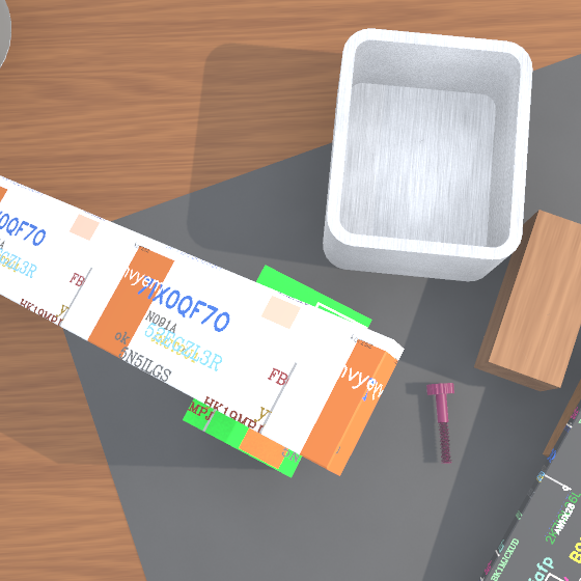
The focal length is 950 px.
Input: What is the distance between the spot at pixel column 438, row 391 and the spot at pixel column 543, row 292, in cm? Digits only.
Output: 6.2
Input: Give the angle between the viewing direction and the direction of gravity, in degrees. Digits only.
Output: 9
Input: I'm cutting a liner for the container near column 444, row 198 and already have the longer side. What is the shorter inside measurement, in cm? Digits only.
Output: 6.9
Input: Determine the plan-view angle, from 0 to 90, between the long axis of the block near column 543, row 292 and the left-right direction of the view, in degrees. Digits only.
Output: 70
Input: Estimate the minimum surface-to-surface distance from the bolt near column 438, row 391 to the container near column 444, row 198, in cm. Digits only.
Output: 4.8
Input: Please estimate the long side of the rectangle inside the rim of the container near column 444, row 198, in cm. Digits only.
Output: 8.3
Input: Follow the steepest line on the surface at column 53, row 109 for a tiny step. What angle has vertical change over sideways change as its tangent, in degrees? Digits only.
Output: 0
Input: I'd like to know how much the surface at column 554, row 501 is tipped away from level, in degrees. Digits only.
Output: 10
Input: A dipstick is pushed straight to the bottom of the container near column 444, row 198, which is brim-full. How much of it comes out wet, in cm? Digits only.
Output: 4.9
